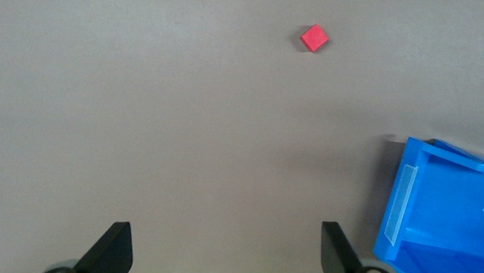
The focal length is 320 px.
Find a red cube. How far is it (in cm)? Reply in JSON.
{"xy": [314, 37], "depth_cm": 56.7}
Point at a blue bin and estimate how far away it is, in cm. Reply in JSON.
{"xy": [446, 230], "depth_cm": 64.3}
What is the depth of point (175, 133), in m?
0.63
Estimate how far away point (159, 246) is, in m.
0.67
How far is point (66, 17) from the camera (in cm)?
60.0
